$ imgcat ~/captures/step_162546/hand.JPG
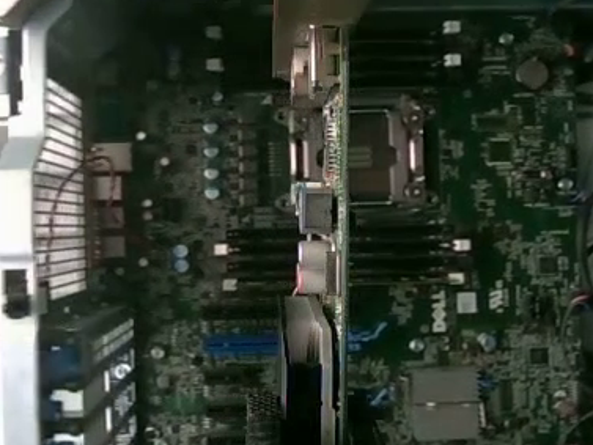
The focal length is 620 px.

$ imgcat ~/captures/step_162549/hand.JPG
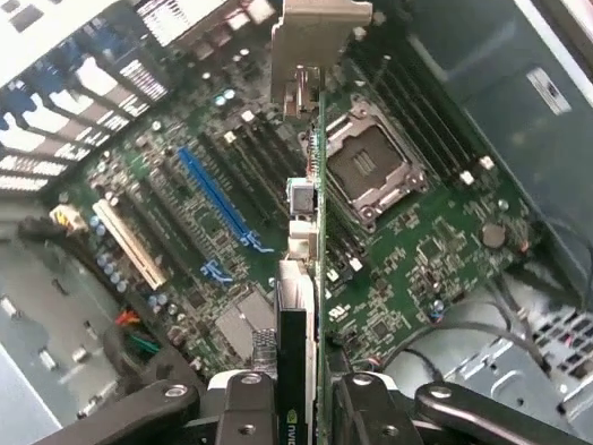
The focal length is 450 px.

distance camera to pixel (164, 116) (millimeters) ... 370
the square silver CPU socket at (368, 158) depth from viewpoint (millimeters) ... 376
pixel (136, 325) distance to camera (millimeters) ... 347
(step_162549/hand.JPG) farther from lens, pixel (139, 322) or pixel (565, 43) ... pixel (139, 322)
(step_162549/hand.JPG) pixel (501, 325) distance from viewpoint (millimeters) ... 397
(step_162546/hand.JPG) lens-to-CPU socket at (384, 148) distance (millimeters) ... 395
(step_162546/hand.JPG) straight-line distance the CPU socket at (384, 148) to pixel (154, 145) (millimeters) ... 146
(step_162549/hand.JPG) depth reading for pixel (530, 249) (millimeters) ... 390
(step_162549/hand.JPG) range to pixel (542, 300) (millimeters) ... 402
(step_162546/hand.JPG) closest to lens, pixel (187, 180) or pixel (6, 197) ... pixel (6, 197)
